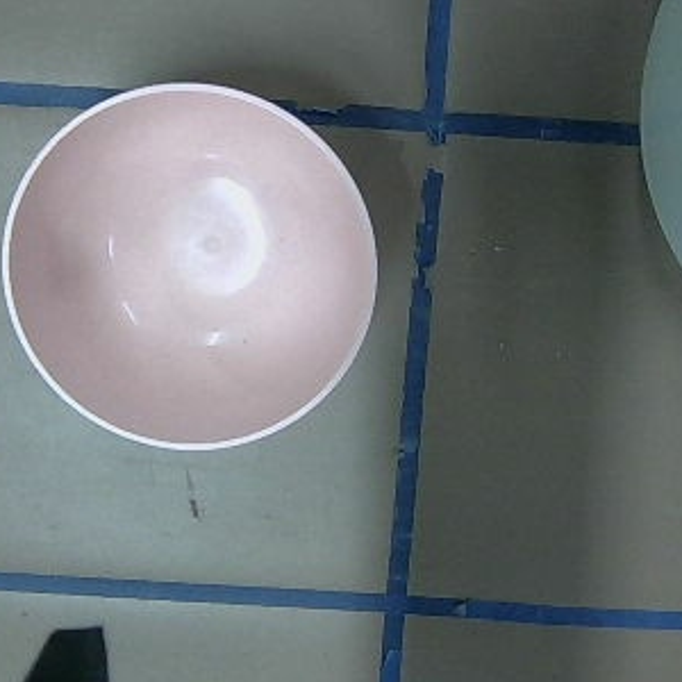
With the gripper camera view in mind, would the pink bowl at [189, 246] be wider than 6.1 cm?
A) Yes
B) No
A) Yes
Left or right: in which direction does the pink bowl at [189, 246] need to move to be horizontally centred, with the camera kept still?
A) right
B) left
A) right
